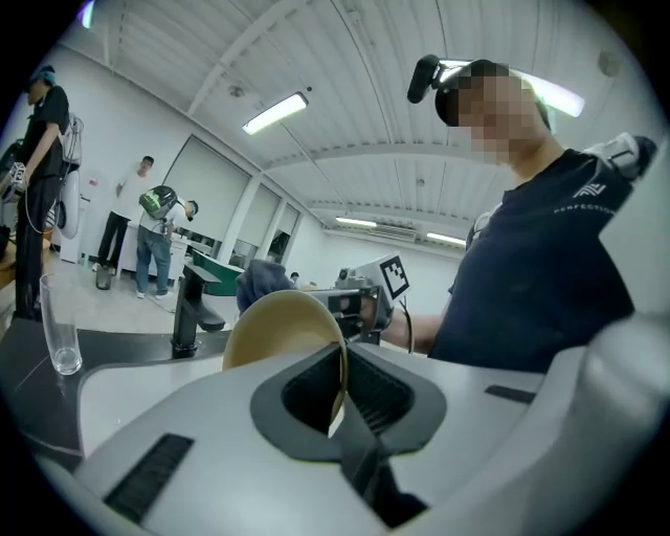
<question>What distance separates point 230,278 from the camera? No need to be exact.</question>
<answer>Maybe 264 cm.</answer>
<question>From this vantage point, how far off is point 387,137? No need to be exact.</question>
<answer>The depth is 165 cm.</answer>
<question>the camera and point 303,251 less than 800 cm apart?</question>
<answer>Yes</answer>
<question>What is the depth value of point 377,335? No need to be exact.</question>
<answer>It's about 21 cm away.</answer>
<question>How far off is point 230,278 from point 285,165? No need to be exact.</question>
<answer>approx 240 cm</answer>
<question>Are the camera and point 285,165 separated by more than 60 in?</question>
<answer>Yes</answer>
